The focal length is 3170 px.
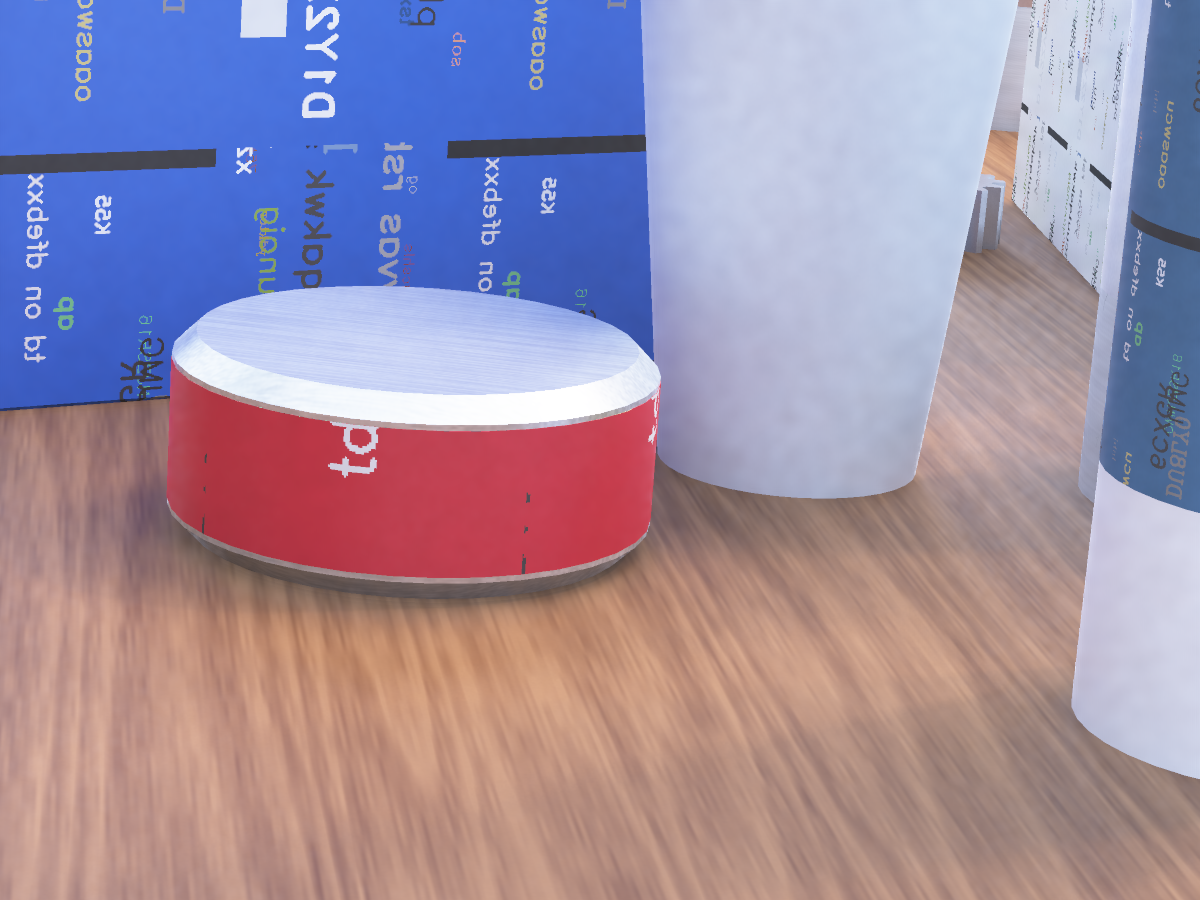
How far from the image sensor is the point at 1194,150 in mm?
452

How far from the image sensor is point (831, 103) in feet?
1.862

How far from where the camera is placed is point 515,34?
2.131 ft

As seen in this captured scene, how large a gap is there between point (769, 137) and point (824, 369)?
0.045 m

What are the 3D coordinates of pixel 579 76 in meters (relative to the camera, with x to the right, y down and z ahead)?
(-0.004, -0.078, 0.660)

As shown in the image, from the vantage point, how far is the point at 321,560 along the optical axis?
1.703ft

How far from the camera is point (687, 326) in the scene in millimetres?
595

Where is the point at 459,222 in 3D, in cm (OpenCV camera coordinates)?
(-2.9, -4.7, 65.5)

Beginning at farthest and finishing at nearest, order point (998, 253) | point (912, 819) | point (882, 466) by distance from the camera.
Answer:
point (998, 253) → point (882, 466) → point (912, 819)

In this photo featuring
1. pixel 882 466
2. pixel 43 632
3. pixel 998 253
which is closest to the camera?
pixel 43 632

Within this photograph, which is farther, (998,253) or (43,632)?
(998,253)

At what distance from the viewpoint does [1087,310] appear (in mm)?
770

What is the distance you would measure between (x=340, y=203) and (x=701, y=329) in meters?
0.090

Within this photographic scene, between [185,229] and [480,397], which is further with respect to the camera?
[185,229]

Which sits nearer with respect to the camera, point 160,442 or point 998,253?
point 160,442

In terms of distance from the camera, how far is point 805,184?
0.573 m

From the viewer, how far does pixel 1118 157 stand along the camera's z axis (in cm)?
59.7

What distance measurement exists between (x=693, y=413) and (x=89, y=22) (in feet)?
0.449

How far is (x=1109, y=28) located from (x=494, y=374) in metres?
0.311

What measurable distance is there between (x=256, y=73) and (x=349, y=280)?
0.159 ft

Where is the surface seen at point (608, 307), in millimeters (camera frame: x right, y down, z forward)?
(2, -31, 679)

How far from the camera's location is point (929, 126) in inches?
22.62

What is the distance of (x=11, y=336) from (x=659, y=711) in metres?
0.190
